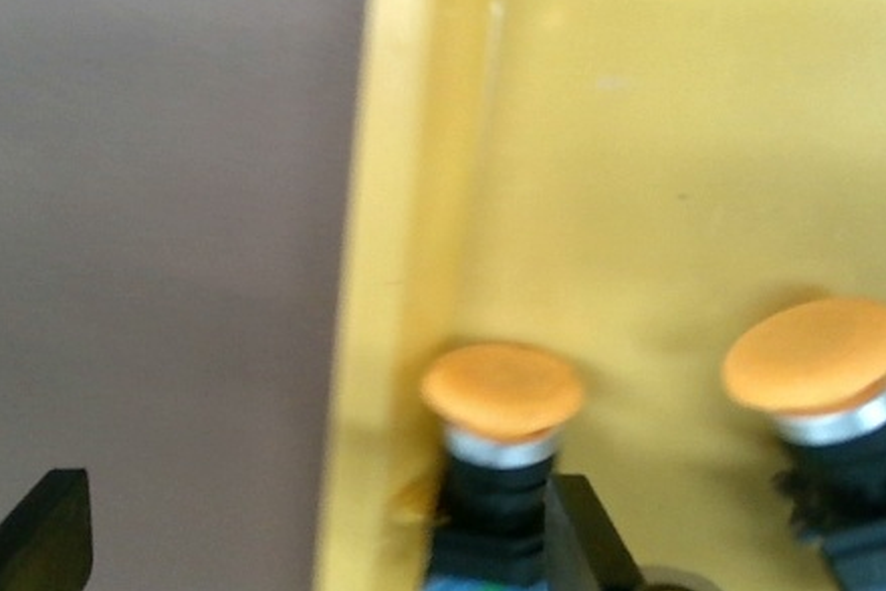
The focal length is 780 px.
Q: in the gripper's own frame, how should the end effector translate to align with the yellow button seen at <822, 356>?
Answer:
Right 10.6 cm, then up 2.7 cm.
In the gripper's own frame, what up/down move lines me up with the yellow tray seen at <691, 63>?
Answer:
Up 9.1 cm.
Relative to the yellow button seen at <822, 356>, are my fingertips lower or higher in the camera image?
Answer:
Lower.
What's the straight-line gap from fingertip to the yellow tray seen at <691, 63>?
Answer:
12.9 cm.
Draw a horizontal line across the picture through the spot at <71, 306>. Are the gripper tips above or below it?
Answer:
Below.
